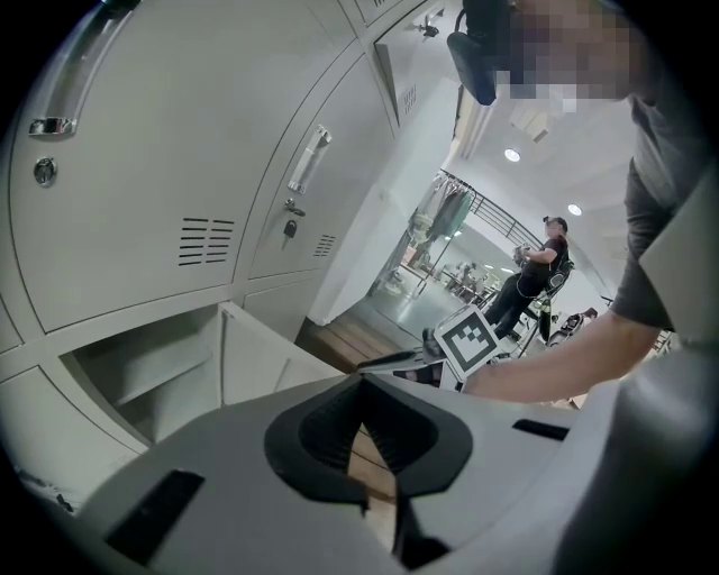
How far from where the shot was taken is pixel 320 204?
320mm

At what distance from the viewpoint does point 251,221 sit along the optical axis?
0.210m

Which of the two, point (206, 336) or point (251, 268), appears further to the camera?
point (206, 336)

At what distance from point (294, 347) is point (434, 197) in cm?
218.4

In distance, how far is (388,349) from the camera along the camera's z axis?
2.864ft

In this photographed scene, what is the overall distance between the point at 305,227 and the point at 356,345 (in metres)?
0.614

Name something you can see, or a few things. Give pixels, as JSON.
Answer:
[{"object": "person", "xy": [538, 281]}]

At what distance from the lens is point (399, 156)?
434mm

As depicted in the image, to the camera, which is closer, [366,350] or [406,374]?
[406,374]

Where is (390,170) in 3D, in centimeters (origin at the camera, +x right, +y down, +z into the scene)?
(10.5, -36.1, 44.7)

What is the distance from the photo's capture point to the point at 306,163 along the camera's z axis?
22.3cm

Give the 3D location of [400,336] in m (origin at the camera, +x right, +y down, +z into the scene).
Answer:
(0.263, 0.278, 0.959)

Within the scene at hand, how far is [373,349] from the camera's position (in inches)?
32.16

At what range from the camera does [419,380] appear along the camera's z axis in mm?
195

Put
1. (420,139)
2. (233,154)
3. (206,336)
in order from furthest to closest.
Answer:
(420,139) > (206,336) > (233,154)

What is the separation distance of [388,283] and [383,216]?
78.1 centimetres

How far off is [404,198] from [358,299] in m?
0.565

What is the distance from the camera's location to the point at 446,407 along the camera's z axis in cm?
6.0
